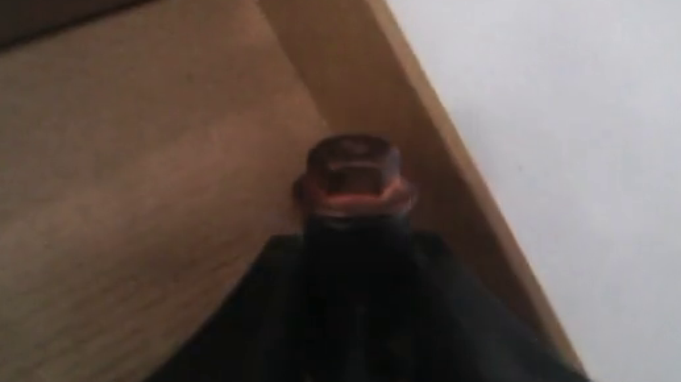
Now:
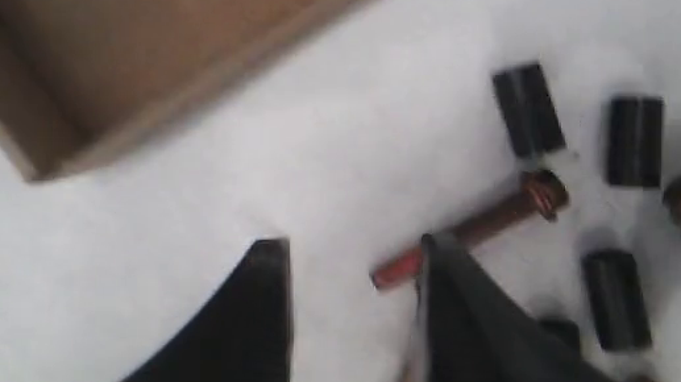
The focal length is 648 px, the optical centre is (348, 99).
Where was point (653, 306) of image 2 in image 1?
out of view
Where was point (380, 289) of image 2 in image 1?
out of view
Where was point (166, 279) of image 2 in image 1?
out of view
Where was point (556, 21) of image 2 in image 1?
out of view
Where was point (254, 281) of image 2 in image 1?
on the gripper
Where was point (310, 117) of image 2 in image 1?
out of view
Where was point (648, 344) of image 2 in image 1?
out of view
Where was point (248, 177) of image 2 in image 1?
out of view
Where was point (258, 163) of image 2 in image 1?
out of view
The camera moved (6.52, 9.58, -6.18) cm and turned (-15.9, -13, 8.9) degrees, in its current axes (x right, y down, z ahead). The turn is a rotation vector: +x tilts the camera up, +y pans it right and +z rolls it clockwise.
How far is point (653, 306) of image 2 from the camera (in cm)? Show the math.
Same point in image 1: out of view, so can't triangulate
Estimated depth ≈ 24.7 cm
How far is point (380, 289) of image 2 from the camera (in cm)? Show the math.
Same point in image 1: out of view, so can't triangulate
Estimated depth ≈ 22.8 cm
